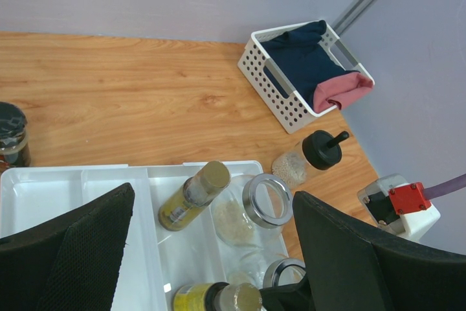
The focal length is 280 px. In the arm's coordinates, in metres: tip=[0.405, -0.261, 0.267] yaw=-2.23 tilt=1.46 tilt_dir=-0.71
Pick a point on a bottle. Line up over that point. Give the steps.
Bottle: pixel (187, 203)
Going straight down, the gripper lands at: (135, 272)
Gap right in the image ~ 0.029 m
Gap up in the image ~ 0.058 m
Image right, in the arm's axes = (cos(yaw), sin(yaw)) = (cos(-2.23), sin(-2.23)) = (-0.612, -0.790)
Image up, in the arm's axes = (-sin(yaw), cos(yaw)) = (0.790, -0.612)
Move = gap right * image right + gap up * image up = 0.029 * (-0.612, -0.790) + 0.058 * (0.790, -0.612) = (0.028, -0.058) m
New position = tip + move = (0.405, -0.261) + (0.028, -0.058) = (0.433, -0.319) m
Distance to move = sqrt(0.028**2 + (-0.058)**2) = 0.064 m
Lined up before moving (within 0.02 m)? 0.064 >= 0.02, so no
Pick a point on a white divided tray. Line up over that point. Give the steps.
White divided tray: pixel (171, 259)
Going straight down, the gripper lands at: (135, 272)
Gap right in the image ~ 0.044 m
Gap up in the image ~ 0.021 m
Image right, in the arm's axes = (cos(yaw), sin(yaw)) = (cos(-2.23), sin(-2.23)) = (-0.612, -0.790)
Image up, in the arm's axes = (-sin(yaw), cos(yaw)) = (0.790, -0.612)
Move = gap right * image right + gap up * image up = 0.044 * (-0.612, -0.790) + 0.021 * (0.790, -0.612) = (-0.010, -0.048) m
New position = tip + move = (0.405, -0.261) + (-0.010, -0.048) = (0.395, -0.309) m
Distance to move = sqrt((-0.010)**2 + (-0.048)**2) = 0.049 m
Lined up before moving (within 0.02 m)? 0.049 >= 0.02, so no
